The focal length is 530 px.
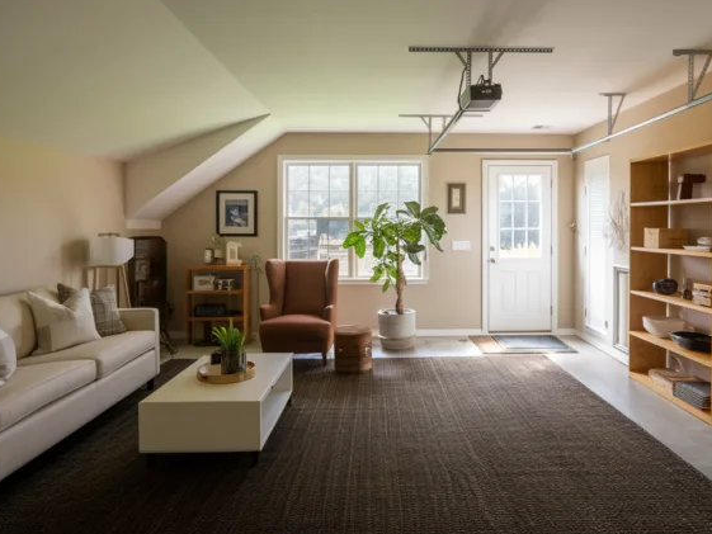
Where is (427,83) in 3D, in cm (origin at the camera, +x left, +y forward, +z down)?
(-59, 433, -152)

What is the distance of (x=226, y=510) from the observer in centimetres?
251

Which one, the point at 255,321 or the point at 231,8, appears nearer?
the point at 231,8

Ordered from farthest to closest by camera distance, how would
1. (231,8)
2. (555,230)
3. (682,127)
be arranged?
(555,230) → (682,127) → (231,8)

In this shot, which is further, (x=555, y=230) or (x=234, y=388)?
(x=555, y=230)

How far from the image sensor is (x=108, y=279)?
5.71 m

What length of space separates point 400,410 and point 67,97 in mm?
3281

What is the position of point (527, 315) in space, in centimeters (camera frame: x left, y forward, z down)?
(-219, 659, 61)

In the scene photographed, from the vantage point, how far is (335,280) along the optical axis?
567cm

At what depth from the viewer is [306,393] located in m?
4.29

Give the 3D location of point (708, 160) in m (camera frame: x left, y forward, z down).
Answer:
(-2.74, 3.93, -0.83)

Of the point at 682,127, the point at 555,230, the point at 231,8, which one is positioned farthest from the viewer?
the point at 555,230

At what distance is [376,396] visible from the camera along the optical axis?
4191 mm

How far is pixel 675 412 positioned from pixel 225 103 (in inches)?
176

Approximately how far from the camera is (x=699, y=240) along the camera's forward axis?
3.67m

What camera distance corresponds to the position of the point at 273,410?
11.3ft

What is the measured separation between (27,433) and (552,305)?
18.5 feet

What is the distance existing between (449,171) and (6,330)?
4.83 metres

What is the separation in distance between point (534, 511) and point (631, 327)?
2.72 m

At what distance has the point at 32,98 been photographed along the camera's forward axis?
371 cm

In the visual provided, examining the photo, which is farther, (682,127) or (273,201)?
(273,201)

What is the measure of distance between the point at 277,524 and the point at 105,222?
4.25 metres

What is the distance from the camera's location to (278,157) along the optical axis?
6.59 m
